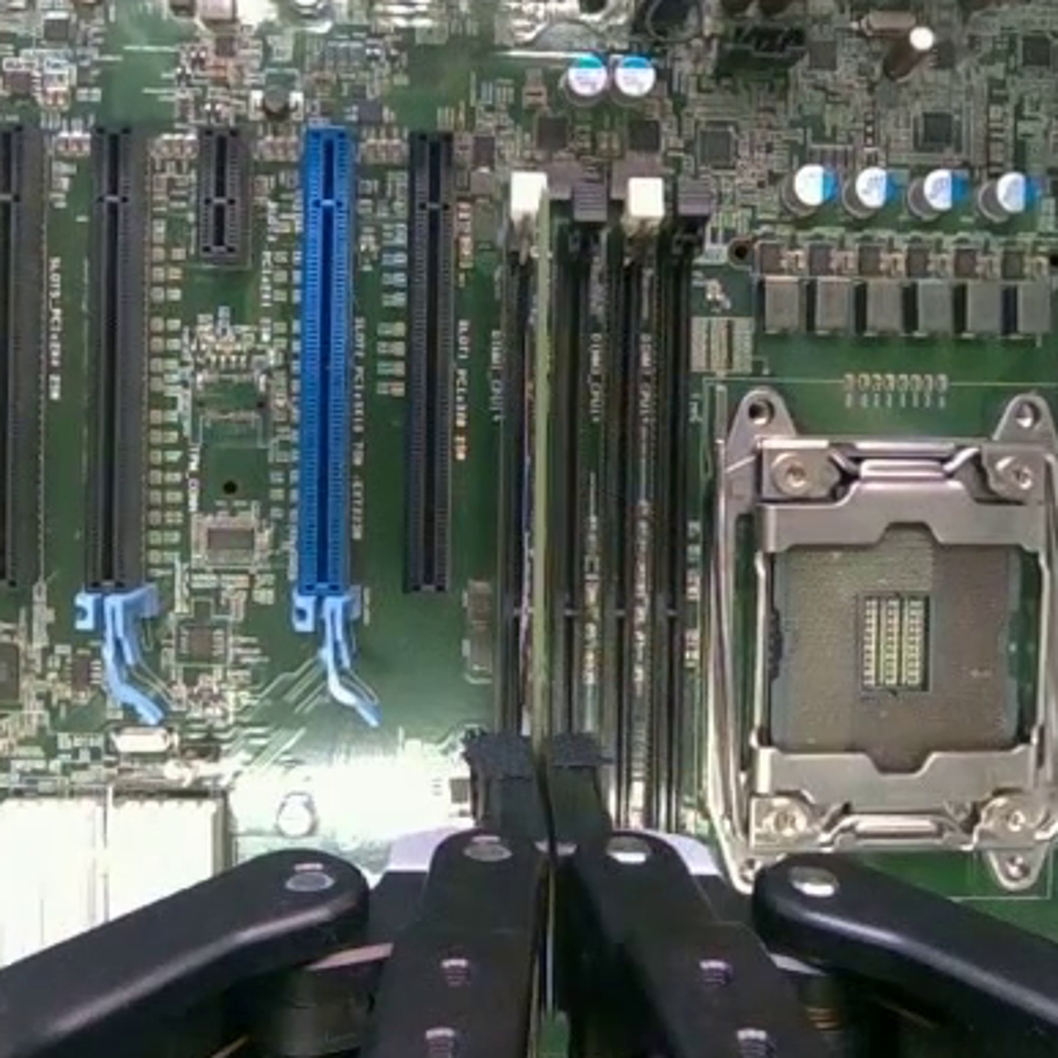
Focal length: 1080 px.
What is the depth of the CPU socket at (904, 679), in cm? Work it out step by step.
Actual size ≈ 8.3 cm
Edges: (901, 849), (910, 441)
Size in the image = sqrt((910 - 901)^2 + (849 - 441)^2) = 408 px
Depth = focal length * actual size / size in the image = 1080 * 8.3 / 408 = 22.0 cm
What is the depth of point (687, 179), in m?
0.202
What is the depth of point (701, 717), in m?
0.219
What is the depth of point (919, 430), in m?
0.222
